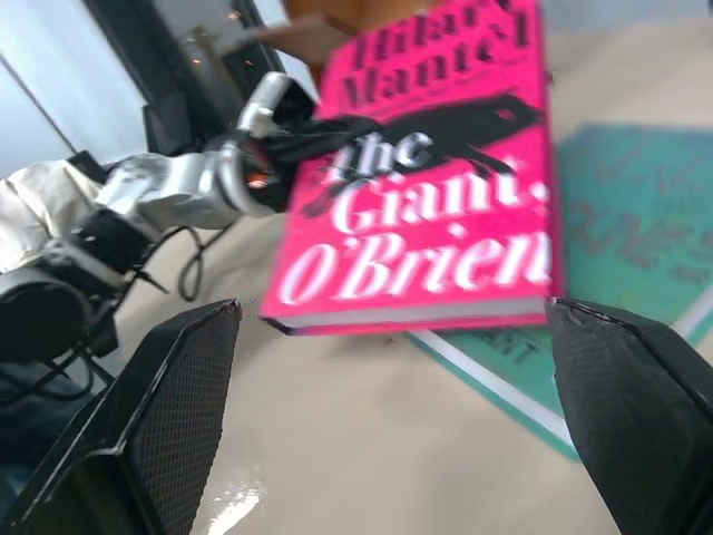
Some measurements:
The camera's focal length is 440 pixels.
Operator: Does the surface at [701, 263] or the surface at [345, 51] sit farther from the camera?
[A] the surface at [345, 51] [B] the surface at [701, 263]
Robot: A
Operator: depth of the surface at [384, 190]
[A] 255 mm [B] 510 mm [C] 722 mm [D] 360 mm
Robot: A
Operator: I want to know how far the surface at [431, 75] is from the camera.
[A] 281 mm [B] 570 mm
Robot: A
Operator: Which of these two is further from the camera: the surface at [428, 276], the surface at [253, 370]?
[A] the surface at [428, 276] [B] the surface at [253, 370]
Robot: B
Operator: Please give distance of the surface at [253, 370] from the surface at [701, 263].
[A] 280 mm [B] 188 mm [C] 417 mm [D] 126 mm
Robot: A
